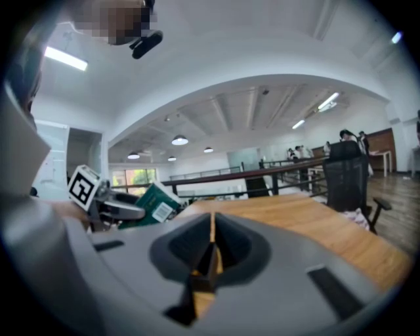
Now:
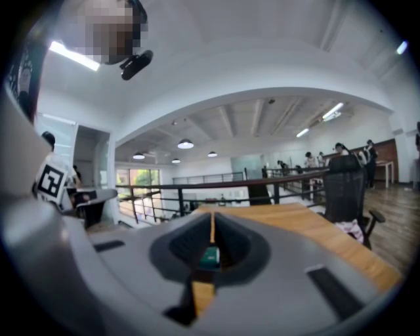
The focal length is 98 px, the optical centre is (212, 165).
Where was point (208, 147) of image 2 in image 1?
[203, 143]
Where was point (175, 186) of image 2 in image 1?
[171, 182]
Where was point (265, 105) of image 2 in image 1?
[259, 97]
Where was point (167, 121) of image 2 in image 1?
[160, 115]
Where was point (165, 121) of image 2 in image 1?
[156, 117]
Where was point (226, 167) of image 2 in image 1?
[223, 162]
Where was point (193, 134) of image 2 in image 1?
[187, 130]
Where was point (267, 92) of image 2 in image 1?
[262, 80]
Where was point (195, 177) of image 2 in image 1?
[192, 174]
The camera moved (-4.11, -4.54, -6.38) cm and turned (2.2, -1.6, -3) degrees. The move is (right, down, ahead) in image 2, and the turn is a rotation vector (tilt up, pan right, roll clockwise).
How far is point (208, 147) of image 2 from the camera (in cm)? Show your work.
Match in image 1: (203, 143)
Lens distortion: small
Corrected for the turn = (203, 143) rotated by (-2.2, 1.6, 3) degrees = (207, 147)
Disparity in x = 207 - 208 = -1 px, too small to triangulate
Depth ~ 699.7 cm
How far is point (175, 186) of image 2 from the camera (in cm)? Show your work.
Match in image 1: (171, 182)
Lens distortion: small
Corrected for the turn = (171, 182) rotated by (-2.2, 1.6, 3) degrees = (173, 184)
Disparity in x = 173 - 175 = -2 px, too small to triangulate
Depth ~ 139.2 cm
